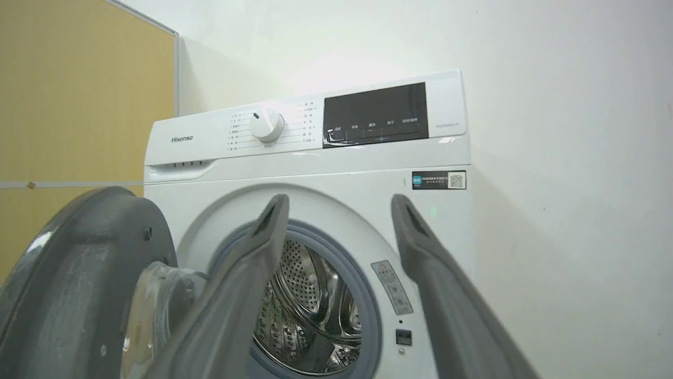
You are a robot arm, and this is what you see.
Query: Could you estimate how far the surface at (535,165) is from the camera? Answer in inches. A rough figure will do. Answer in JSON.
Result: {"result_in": 28}
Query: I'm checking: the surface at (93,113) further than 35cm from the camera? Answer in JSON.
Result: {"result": true}
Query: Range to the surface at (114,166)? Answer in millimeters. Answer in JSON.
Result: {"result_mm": 922}
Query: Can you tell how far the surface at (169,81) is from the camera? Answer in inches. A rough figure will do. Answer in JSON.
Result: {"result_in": 43}
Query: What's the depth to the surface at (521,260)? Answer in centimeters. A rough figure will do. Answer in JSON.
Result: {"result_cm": 73}
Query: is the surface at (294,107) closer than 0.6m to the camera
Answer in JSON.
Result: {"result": true}
